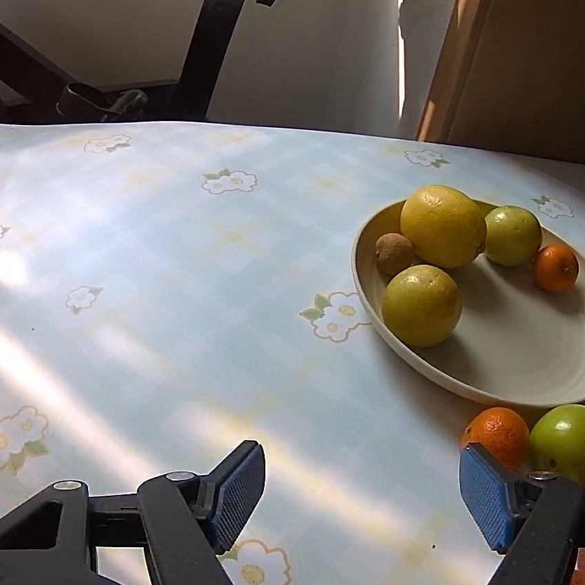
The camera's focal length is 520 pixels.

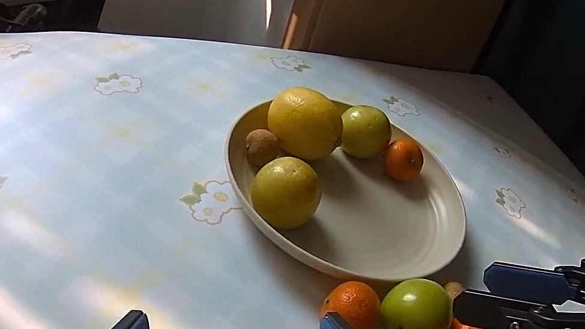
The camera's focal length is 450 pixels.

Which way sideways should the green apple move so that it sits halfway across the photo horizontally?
left
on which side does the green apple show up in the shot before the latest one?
right
